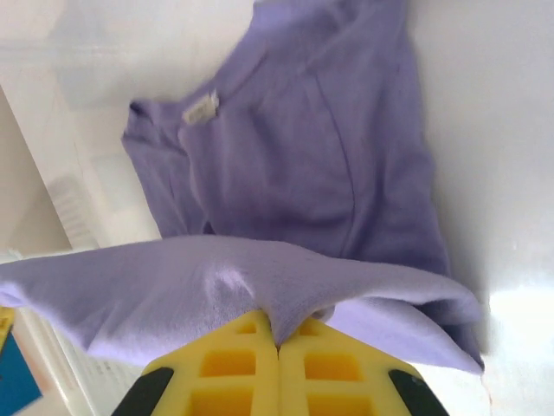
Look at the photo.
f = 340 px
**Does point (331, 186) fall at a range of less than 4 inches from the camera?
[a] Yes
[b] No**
b

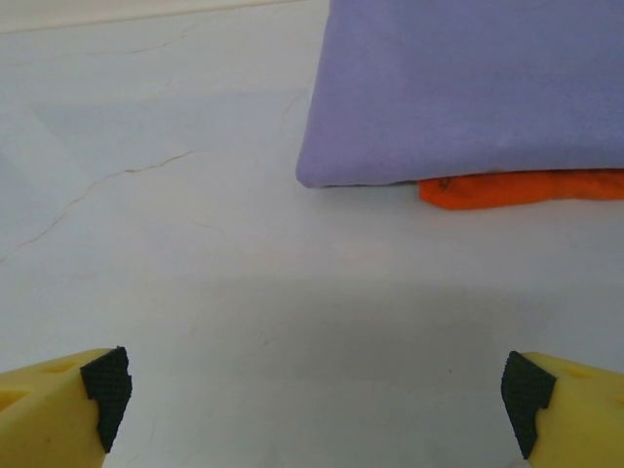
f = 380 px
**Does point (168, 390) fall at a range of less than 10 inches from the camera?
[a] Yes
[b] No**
a

